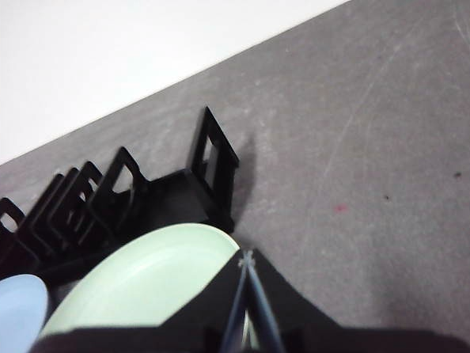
the green plate at (145, 281) lateral displacement from the fingertips (mm; use signs: + is left)	+87
the green plate at (145, 281) distance along gripper axis (mm)	142
Wrist-cam up/down from the tool axis toward the green plate at (145, 281)	down
